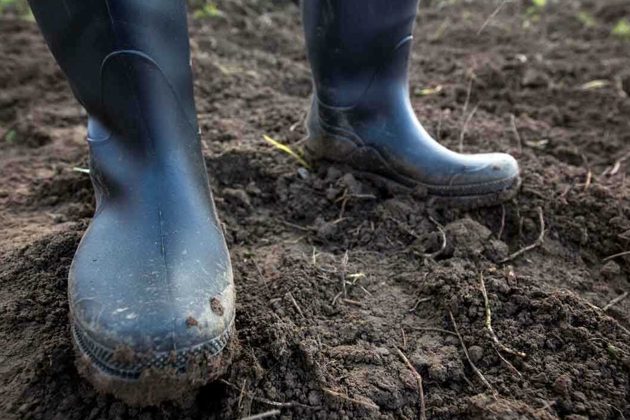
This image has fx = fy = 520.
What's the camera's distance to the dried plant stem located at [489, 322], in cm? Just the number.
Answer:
52.4
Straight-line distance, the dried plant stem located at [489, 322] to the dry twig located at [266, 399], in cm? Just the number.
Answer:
23.9
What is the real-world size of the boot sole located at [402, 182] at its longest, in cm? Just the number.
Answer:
28.6
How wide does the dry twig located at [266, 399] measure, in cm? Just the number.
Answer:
0.5
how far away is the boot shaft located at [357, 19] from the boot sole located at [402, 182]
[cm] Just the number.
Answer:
21.7
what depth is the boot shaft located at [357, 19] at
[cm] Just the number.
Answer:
62.6
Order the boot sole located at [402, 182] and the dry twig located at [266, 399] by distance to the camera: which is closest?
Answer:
dry twig
